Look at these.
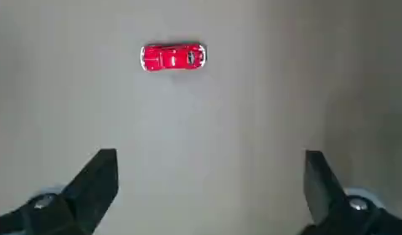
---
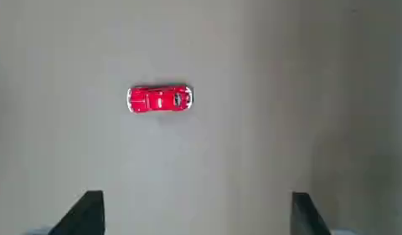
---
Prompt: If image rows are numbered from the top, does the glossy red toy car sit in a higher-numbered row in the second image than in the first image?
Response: Yes

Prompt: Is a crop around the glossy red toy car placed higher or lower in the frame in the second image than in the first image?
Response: Lower

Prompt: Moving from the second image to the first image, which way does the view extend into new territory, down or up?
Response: Down

